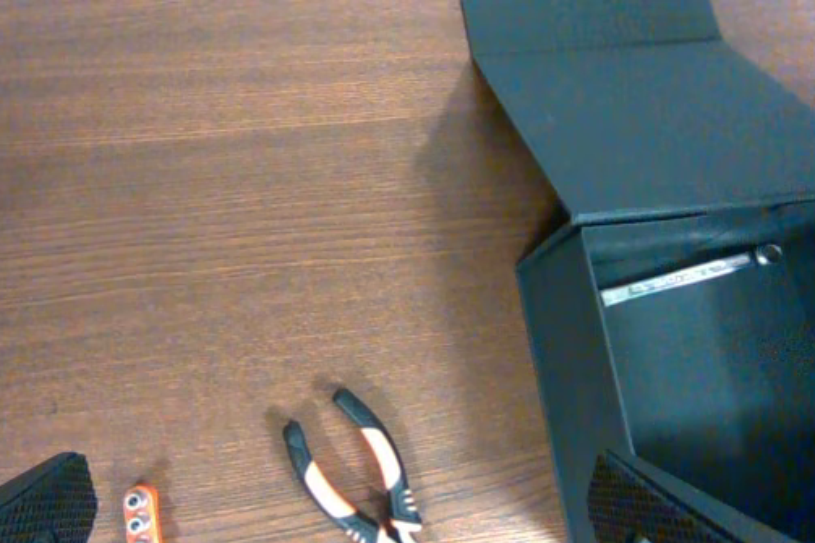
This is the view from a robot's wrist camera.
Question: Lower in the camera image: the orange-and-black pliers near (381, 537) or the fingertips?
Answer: The orange-and-black pliers near (381, 537).

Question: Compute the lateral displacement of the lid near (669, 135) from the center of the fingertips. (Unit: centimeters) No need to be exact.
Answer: 20 cm to the right.

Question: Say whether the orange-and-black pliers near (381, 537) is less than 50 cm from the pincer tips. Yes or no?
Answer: Yes.

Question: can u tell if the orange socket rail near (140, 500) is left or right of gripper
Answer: Left.

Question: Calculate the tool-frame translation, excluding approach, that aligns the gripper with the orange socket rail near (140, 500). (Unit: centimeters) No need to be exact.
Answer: 12 cm to the left and 16 cm down.

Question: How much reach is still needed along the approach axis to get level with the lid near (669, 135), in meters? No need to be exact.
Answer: 0.27 m.

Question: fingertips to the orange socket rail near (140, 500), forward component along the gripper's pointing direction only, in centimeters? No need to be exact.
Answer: 14 cm.

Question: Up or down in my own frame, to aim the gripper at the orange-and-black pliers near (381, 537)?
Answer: Down.

